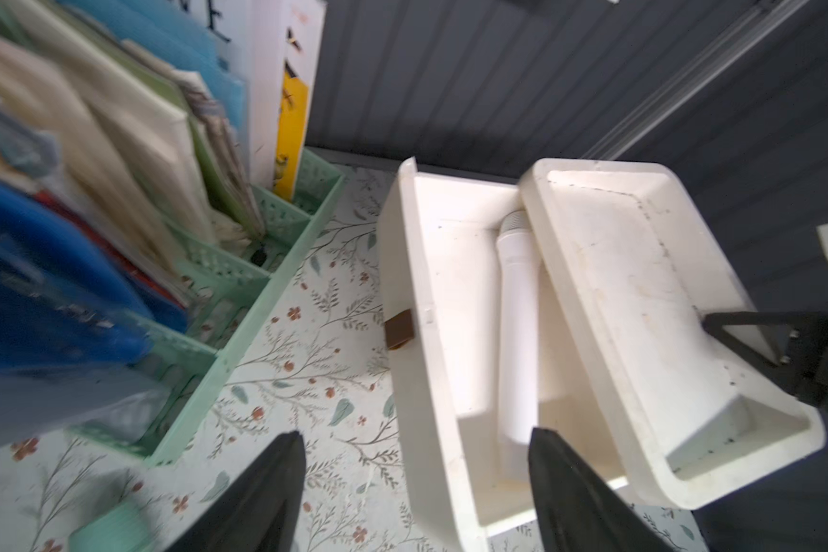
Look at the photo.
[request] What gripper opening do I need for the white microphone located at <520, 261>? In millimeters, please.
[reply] 32 millimeters
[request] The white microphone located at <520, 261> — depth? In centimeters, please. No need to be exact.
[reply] 31 centimeters
